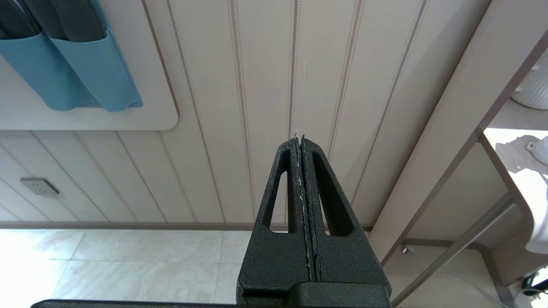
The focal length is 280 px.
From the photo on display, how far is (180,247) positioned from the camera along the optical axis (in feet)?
3.758

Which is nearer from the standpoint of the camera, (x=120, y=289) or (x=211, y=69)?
(x=211, y=69)

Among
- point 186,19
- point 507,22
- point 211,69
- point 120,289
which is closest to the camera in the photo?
point 507,22

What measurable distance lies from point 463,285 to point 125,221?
134.7 centimetres

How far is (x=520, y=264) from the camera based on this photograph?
1009mm

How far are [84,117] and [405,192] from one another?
92.0 cm

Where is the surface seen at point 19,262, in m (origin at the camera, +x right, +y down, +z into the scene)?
(-1.041, 0.430, 1.152)

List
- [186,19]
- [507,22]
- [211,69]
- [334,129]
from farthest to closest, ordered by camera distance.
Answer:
[334,129] > [211,69] > [186,19] > [507,22]

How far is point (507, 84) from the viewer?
46.0cm

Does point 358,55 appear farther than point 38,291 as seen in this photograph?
No

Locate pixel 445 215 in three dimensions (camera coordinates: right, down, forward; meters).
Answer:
(0.610, 0.216, 1.029)

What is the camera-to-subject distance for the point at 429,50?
618 millimetres

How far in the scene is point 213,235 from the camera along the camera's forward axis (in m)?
1.182

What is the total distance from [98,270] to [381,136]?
114.9 centimetres

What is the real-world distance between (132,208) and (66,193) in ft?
0.748

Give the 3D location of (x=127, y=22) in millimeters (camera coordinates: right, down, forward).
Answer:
(-296, -266, 562)

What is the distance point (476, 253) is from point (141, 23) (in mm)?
1389

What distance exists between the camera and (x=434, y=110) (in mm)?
719

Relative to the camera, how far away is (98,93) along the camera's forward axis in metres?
0.642

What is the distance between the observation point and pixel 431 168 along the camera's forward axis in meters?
0.696

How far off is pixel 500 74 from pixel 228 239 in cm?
101.8

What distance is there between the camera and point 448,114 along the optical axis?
641 millimetres
